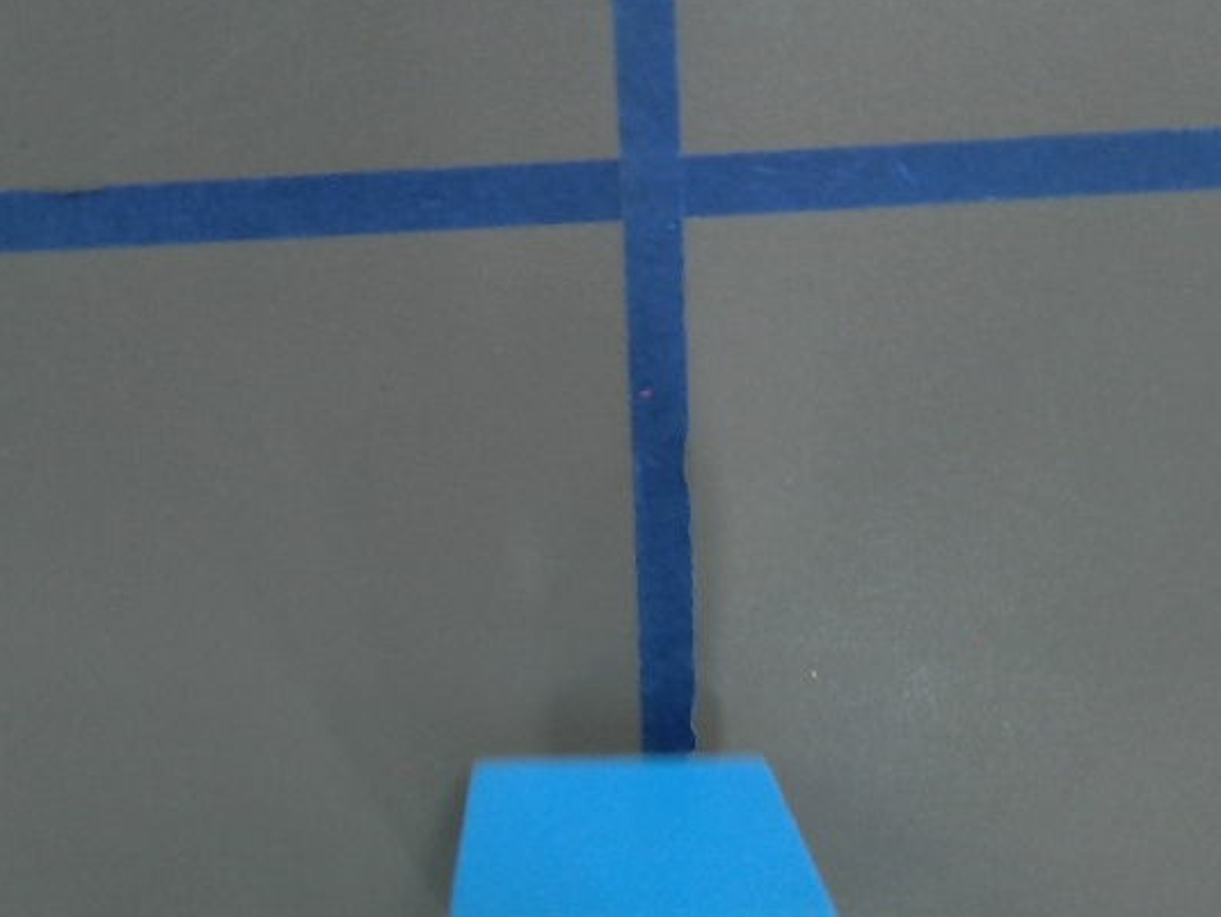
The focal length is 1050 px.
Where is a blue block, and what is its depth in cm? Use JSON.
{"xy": [613, 874], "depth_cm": 13.7}
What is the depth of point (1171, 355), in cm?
18.0
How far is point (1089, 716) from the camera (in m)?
0.191
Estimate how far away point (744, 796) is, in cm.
15.6
